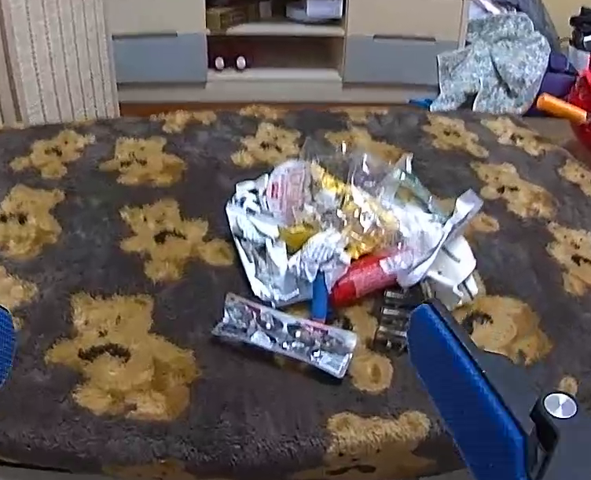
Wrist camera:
Tell me if the spot at pixel [60, 93] is nearer to the camera than 1900 mm.
Answer: Yes.
Tell me if the spot at pixel [16, 269] is nearer to the camera than 330 mm.
Answer: No.
Tell me if the spot at pixel [368, 181] is nearer to the camera than 900 mm.
Answer: Yes.
Tell me if the spot at pixel [167, 6] is nearer to the camera than 2400 mm.
Answer: Yes.
Tell me if the spot at pixel [222, 68] is nearer to the camera than 3000 mm.
Answer: Yes.
